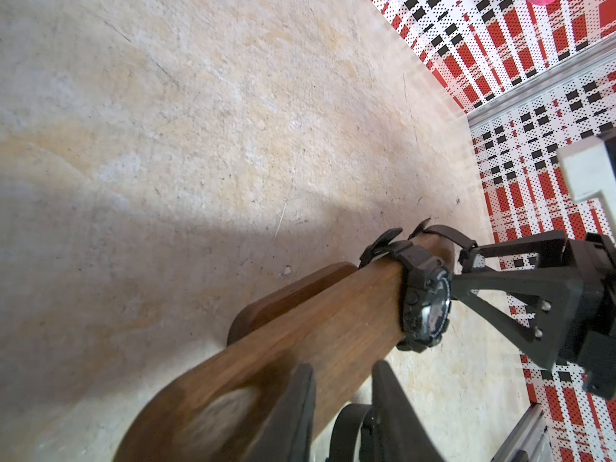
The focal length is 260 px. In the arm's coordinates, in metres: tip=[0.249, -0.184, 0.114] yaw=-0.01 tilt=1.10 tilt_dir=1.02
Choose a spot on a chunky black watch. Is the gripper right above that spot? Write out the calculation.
Chunky black watch: at (426, 304)
Spot straight below the gripper: (312, 372)
Gap right in the image ≈ 0.073 m
Gap up in the image ≈ 0.031 m
Image right, in the arm's axes = (cos(yaw), sin(yaw)) = (cos(-0.01), sin(-0.01)) = (1.000, -0.010)
Image up, in the arm's axes = (-sin(yaw), cos(yaw)) = (0.010, 1.000)
Move = gap right × image right + gap up × image up = 0.073 × (1.000, -0.010) + 0.031 × (0.010, 1.000) = (0.073, 0.030) m
Target = tip + move = (0.249, -0.184) + (0.073, 0.030) = (0.322, -0.154) m
Distance to move = √(0.073² + 0.030²) = 0.079 m
Lined up (within 0.02 m)? 0.079 ≥ 0.02, so no
